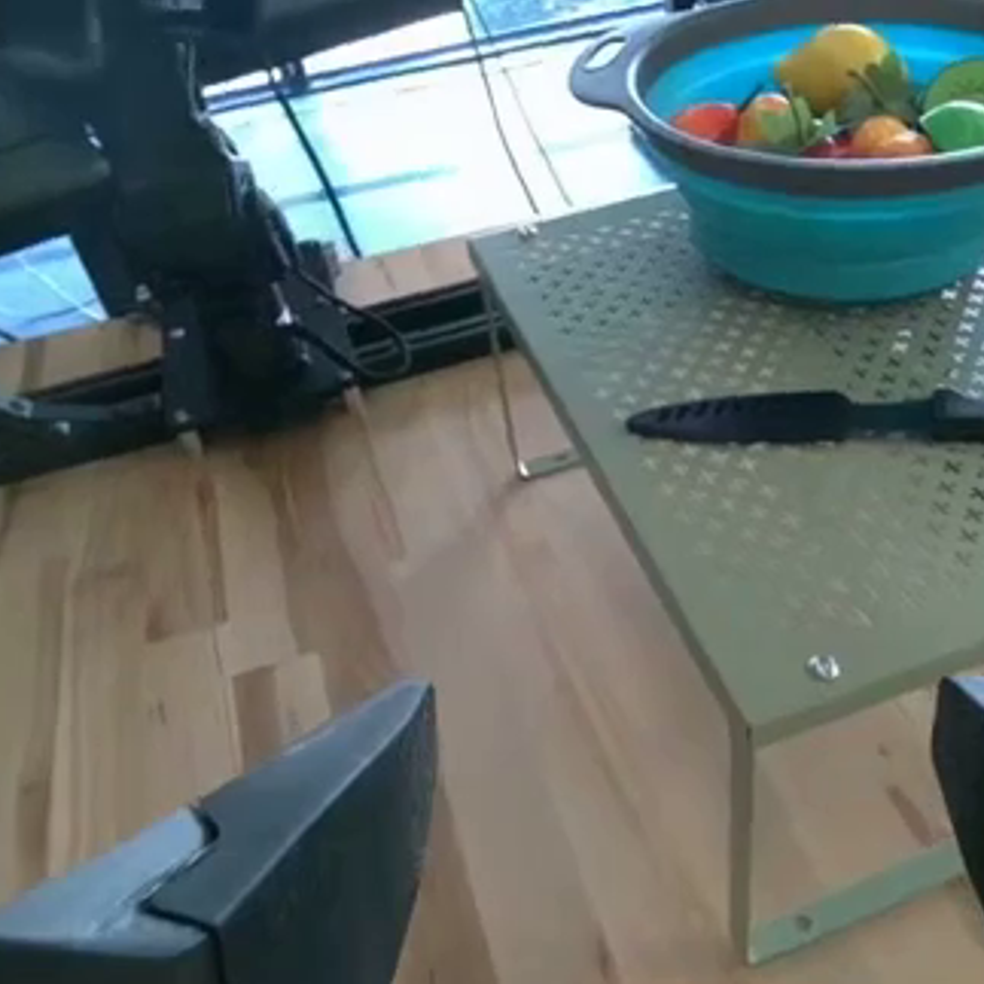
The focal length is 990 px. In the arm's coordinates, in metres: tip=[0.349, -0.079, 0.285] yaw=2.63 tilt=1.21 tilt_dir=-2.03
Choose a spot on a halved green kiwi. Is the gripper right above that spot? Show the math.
Halved green kiwi: pixel (973, 80)
Where the gripper would land: below the picture
Error right in the picture ~ 0.136 m
Error up in the picture ~ 0.378 m
Picture right, in the arm's axes = (cos(yaw), sin(yaw)) = (cos(2.63), sin(2.63)) = (-0.872, 0.490)
Picture up, in the arm's axes = (-sin(yaw), cos(yaw)) = (-0.490, -0.872)
Move = error right * picture right + error up * picture up = 0.136 * (-0.872, 0.490) + 0.378 * (-0.490, -0.872) = (-0.304, -0.263) m
Target = tip + move = (0.349, -0.079) + (-0.304, -0.263) = (0.045, -0.342) m
Distance to move = sqrt((-0.304)**2 + (-0.263)**2) = 0.402 m
Lined up (within 0.02 m)? 0.402 >= 0.02, so no
